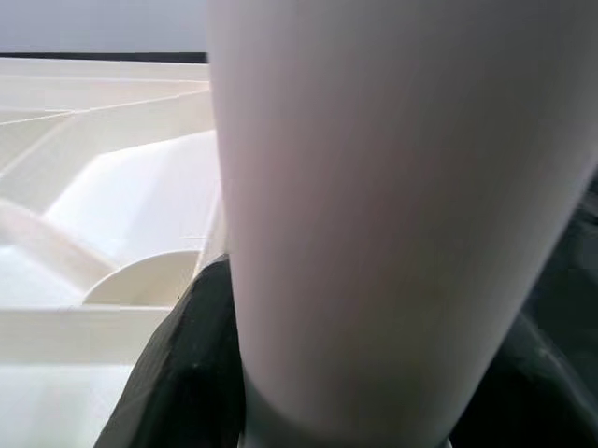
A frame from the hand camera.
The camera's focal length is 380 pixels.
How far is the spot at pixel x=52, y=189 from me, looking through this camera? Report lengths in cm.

22.8

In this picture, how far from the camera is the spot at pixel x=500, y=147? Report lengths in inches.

1.8

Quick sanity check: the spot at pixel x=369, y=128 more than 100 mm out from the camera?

No.

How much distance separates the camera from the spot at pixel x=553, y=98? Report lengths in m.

0.043

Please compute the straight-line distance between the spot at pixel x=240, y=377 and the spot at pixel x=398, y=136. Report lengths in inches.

1.7

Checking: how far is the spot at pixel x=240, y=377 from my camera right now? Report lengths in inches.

2.4

